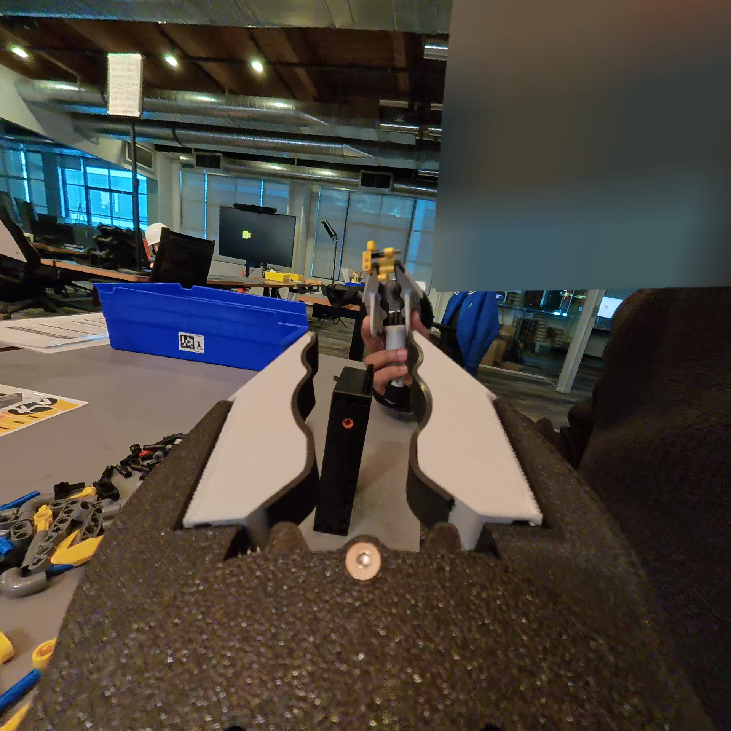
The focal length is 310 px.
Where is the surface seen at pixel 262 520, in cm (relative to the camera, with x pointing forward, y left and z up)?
(6.4, 2.1, -3.2)

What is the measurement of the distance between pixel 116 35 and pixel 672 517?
19.783ft

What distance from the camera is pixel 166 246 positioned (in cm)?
180.3

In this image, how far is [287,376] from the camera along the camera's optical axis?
10.3cm

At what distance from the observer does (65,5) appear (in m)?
2.423

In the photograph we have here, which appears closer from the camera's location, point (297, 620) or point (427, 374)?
point (297, 620)

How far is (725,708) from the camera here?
133 mm

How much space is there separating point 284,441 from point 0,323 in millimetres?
756

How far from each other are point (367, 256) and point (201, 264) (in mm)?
2237

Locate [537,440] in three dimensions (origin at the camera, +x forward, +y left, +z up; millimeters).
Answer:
(80, -45, -20)

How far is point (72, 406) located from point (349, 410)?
1.045ft

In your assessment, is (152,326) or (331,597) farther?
(152,326)

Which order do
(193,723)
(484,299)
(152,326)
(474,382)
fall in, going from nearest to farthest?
1. (193,723)
2. (474,382)
3. (152,326)
4. (484,299)

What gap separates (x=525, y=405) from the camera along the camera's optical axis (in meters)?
2.920

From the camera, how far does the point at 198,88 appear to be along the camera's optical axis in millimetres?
4491

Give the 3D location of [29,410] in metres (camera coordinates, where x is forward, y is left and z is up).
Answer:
(0.296, 0.325, -0.044)

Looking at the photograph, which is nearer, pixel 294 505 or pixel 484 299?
pixel 294 505

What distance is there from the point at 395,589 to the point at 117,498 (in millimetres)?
243

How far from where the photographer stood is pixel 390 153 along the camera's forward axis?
4637mm

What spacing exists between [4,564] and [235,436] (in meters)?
0.184

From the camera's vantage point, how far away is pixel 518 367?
4477mm

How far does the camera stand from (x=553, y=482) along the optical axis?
0.069 metres

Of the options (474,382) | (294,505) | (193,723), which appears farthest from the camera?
(474,382)
